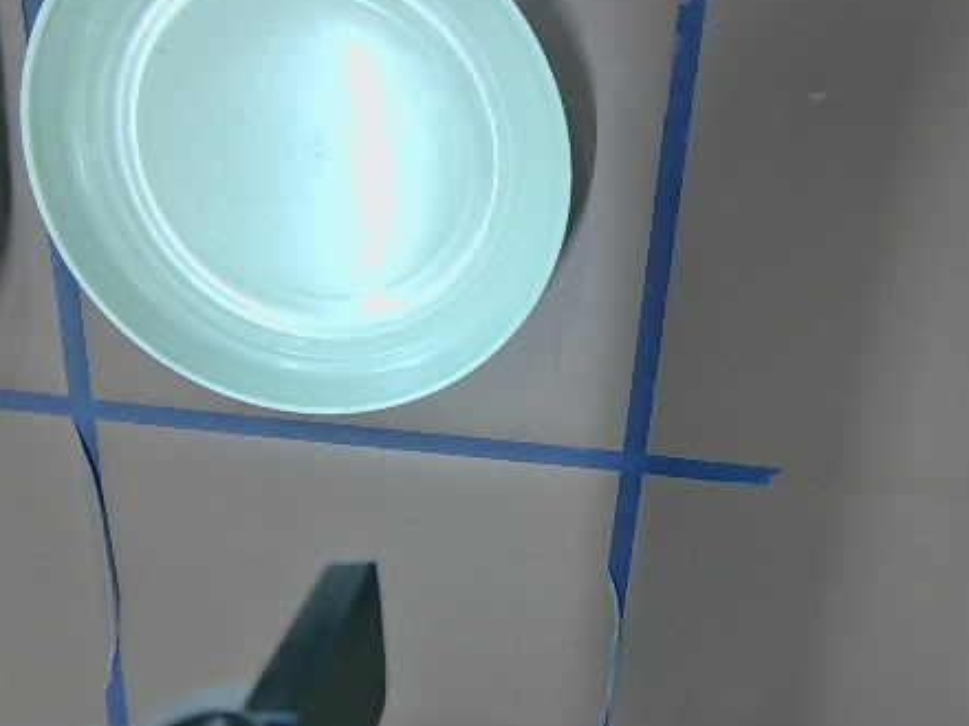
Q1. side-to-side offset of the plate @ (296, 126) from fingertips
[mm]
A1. left: 134 millimeters

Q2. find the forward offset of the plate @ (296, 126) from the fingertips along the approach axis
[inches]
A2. around 9.3 inches

